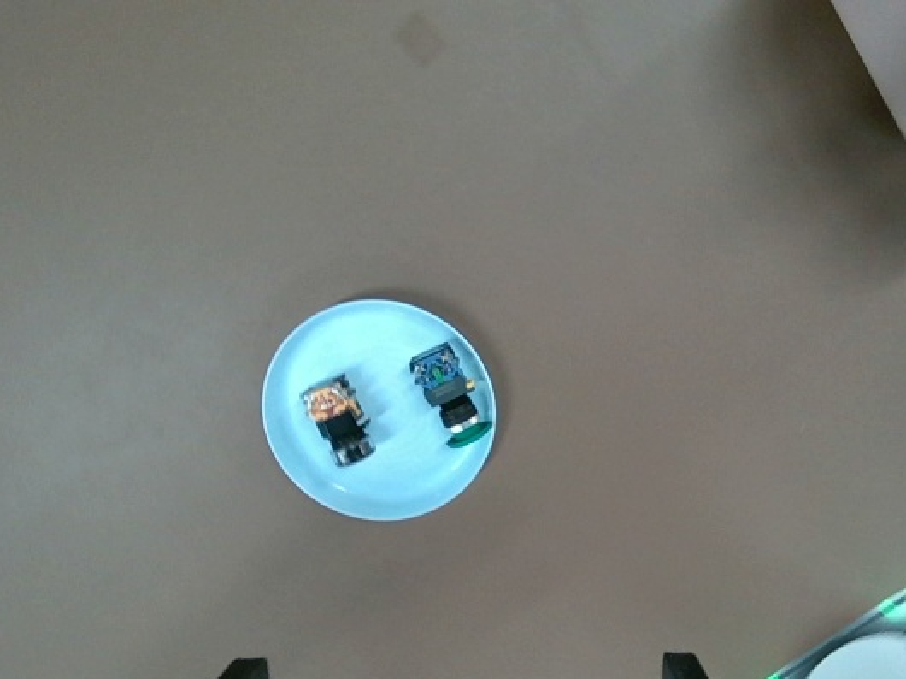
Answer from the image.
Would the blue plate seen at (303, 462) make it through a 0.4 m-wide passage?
yes
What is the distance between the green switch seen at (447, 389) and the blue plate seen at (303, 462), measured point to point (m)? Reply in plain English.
The green switch seen at (447, 389) and the blue plate seen at (303, 462) sit about 0.143 m from each other.
